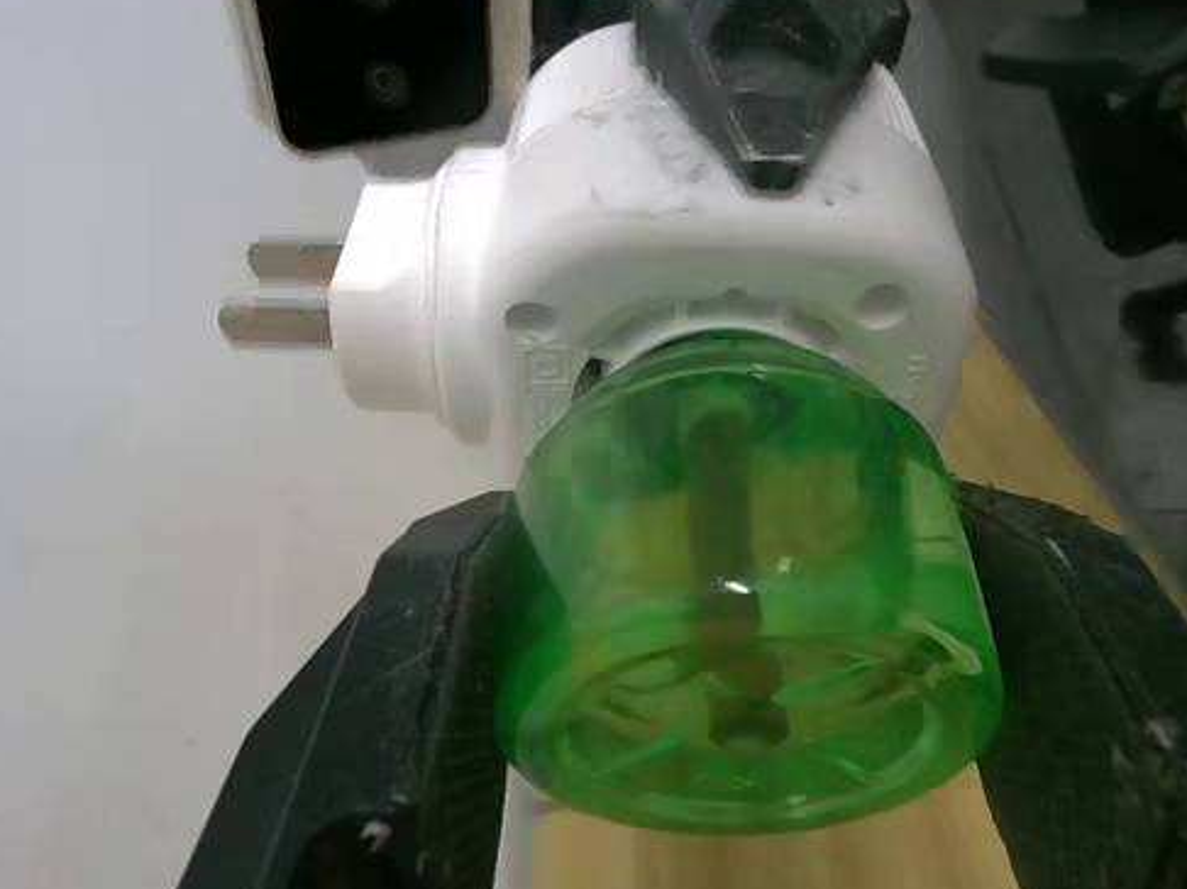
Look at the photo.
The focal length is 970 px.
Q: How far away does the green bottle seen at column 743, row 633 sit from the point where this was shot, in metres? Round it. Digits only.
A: 0.07
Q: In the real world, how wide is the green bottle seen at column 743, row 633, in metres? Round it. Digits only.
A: 0.04
